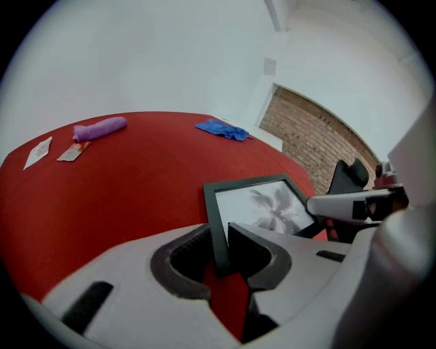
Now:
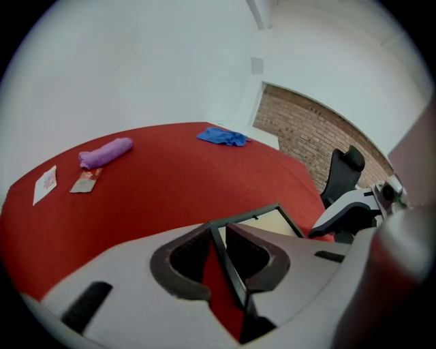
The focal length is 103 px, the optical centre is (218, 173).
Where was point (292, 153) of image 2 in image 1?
[295, 160]
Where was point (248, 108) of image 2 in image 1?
[256, 108]
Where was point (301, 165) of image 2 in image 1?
[303, 170]
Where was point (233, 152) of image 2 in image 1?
[231, 145]
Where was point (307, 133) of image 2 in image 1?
[313, 141]
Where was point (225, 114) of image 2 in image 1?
[232, 110]
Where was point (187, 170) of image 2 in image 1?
[173, 153]
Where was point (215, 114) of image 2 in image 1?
[221, 109]
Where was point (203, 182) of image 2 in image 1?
[186, 166]
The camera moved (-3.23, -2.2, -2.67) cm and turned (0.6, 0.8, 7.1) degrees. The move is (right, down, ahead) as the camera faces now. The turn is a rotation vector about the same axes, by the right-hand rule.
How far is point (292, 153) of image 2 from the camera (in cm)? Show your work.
In image 1: (295, 160)
Lens distortion: too large to triangulate
Depth ≈ 139.1 cm
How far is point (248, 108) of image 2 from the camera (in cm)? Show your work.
In image 1: (256, 108)
Lens distortion: too large to triangulate
Depth ≈ 126.7 cm
